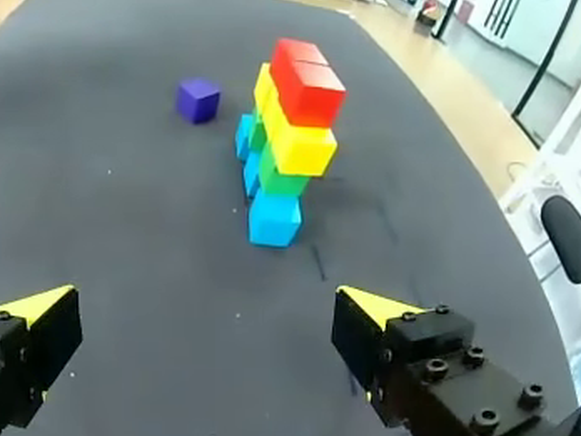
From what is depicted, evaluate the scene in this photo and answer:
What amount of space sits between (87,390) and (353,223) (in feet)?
0.785

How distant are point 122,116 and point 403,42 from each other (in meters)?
3.530

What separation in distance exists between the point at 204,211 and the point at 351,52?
0.437 meters

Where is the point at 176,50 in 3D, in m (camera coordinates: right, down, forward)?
(-0.141, -0.212, 0.395)

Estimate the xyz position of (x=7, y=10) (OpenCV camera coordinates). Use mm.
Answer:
(-2073, -1526, 1660)

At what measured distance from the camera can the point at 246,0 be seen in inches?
22.98

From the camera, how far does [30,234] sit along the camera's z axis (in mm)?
196

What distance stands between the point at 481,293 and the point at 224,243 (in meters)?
0.250

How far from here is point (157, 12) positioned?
45.4 cm

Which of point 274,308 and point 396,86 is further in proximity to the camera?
point 396,86

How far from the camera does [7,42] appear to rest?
30.8 centimetres

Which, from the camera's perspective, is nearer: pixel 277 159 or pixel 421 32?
pixel 277 159

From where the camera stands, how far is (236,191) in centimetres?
28.5

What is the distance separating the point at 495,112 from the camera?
2.824 meters

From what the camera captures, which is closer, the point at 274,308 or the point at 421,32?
the point at 274,308

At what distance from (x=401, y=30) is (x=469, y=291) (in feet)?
12.996

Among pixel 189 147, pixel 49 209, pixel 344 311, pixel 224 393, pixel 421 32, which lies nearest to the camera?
pixel 344 311

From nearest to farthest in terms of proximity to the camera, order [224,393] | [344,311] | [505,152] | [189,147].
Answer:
[344,311], [224,393], [189,147], [505,152]

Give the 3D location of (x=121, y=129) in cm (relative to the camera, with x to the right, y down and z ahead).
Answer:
(-15.1, -7.8, 28.4)

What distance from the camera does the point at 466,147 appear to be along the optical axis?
214.3 cm

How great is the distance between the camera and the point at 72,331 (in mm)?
87

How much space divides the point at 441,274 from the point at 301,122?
19.7 centimetres

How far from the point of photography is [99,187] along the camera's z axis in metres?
0.240
